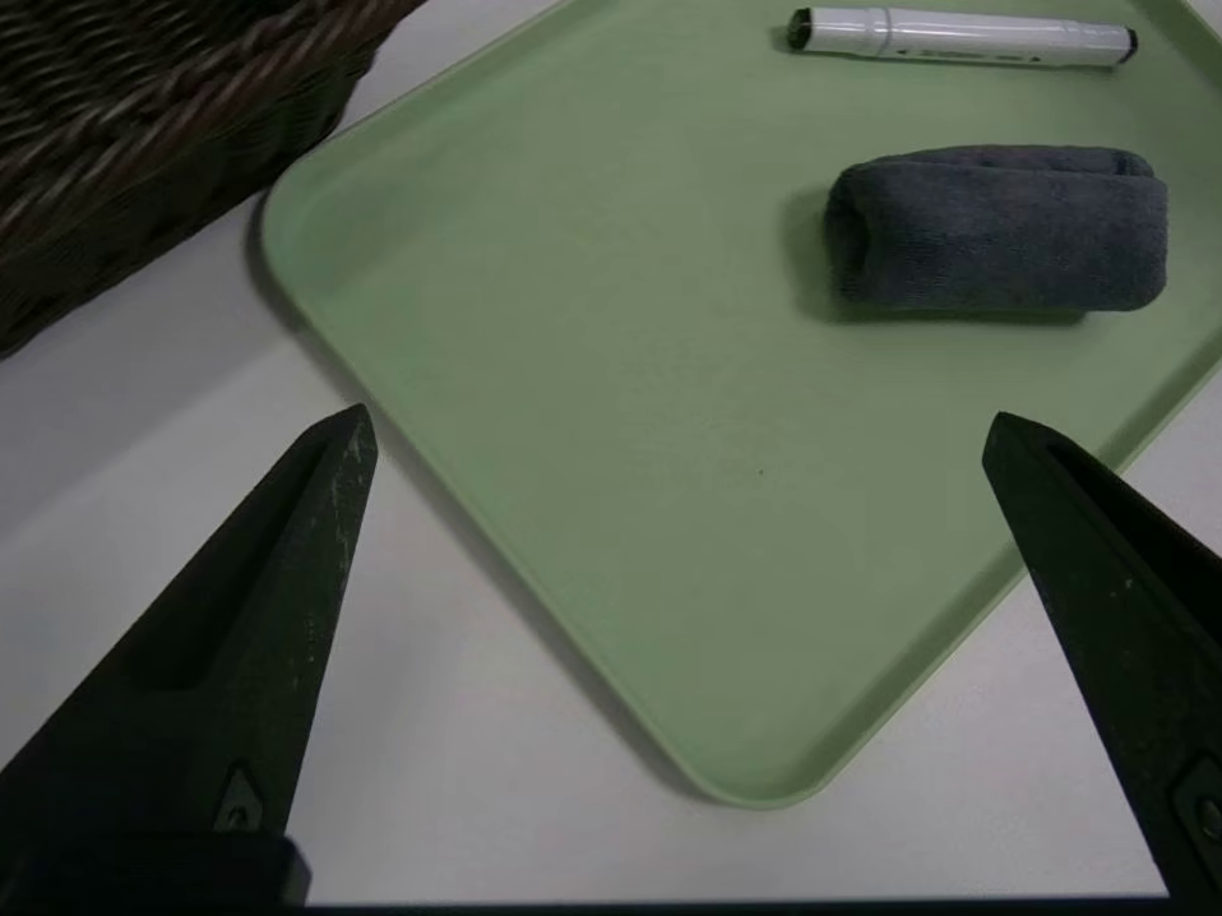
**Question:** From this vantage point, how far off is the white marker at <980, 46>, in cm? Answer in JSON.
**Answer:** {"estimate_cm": 33.0}

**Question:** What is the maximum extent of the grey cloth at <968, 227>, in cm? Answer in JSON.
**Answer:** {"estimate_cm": 11.6}

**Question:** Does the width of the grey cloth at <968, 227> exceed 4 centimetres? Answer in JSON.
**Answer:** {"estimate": true}

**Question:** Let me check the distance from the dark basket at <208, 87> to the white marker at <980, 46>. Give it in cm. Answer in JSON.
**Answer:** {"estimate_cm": 29.3}

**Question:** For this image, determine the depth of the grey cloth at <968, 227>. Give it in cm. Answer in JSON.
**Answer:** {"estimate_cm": 27.0}

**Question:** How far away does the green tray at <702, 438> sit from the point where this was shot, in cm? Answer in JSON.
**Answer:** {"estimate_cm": 28.6}

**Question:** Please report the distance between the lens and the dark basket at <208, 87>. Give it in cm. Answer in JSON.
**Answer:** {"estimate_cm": 18.3}

